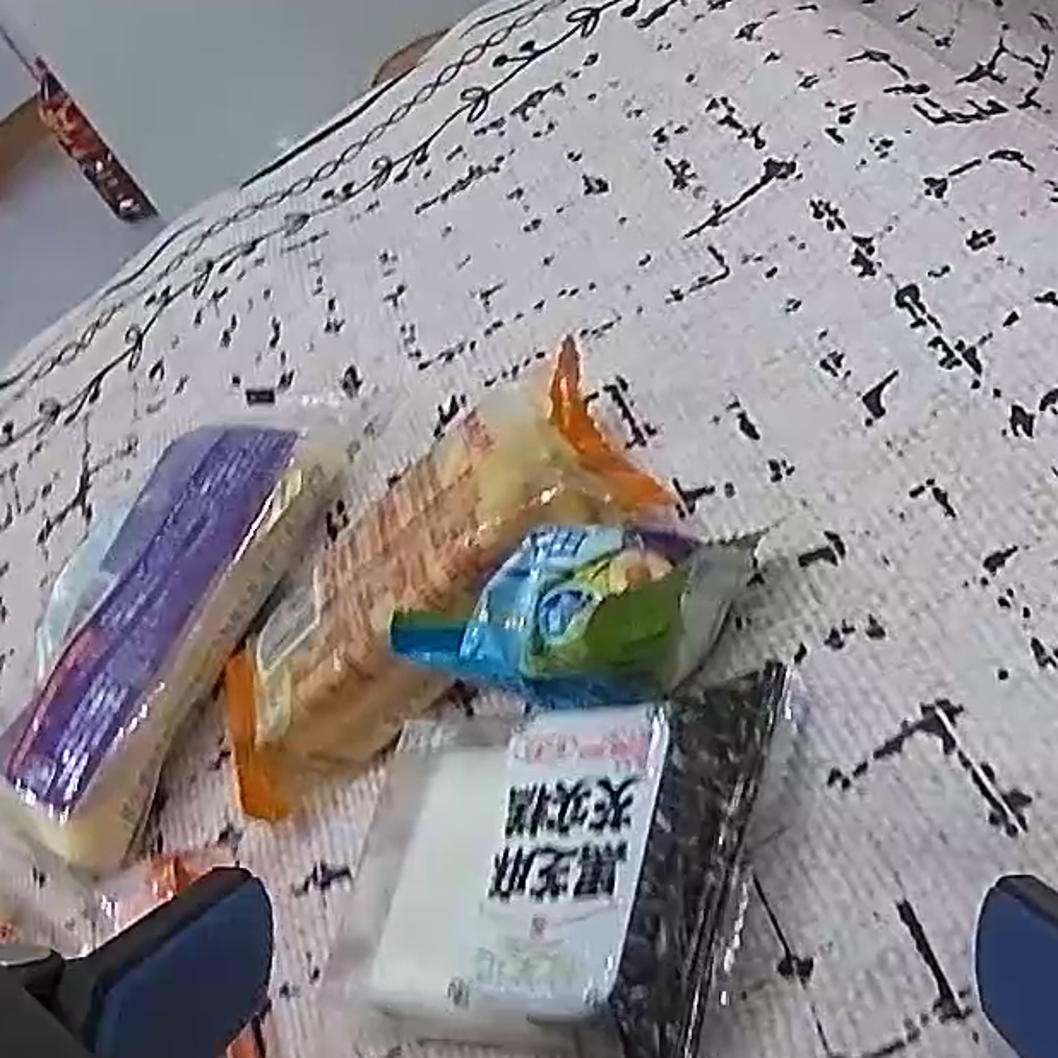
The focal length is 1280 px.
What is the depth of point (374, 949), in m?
0.205
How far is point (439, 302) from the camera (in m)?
0.321
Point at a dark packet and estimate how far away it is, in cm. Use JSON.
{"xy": [719, 730], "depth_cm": 18.8}
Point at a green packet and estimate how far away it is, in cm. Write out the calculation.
Position in the image: (596, 613)
Edge pixels: (574, 526), (574, 706)
Size in the image = 706 − 526 = 180 px
Real size ≈ 2.9 cm
Depth = focal length × real size ÷ size in the image = 1280 × 2.9 ÷ 180 = 20.6 cm
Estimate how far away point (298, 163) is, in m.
0.436
